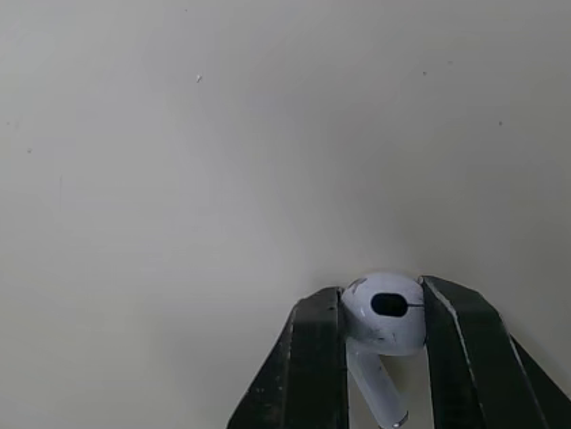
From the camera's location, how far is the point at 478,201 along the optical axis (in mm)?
93

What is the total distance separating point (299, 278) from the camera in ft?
0.351

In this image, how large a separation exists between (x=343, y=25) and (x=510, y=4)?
0.028 meters

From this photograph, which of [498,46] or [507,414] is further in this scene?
[498,46]

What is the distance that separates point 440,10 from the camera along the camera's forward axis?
9.0 cm

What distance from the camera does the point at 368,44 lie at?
9.5cm

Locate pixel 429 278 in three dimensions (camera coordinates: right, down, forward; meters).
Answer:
(0.024, 0.011, 0.087)

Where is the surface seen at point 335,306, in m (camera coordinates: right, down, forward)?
(0.008, 0.014, 0.081)

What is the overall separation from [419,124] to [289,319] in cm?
4.2

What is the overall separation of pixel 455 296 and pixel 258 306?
4.5cm

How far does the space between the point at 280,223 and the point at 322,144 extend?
0.058 feet

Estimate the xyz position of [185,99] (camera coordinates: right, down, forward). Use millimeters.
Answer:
(-19, -22, 107)

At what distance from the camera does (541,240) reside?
0.090 meters

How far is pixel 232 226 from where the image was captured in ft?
0.356

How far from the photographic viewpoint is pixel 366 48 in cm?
9.5

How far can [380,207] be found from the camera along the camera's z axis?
0.099m

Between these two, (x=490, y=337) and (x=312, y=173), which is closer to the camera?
(x=490, y=337)

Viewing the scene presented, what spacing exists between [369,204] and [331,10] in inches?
1.38

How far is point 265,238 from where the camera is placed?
0.107 metres

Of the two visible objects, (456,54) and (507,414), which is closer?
(507,414)

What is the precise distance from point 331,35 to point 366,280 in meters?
0.044
